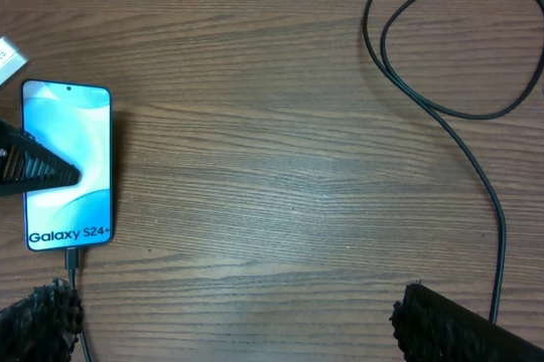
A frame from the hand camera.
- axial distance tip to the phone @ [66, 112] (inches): 8.9
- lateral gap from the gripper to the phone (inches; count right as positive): -6.5
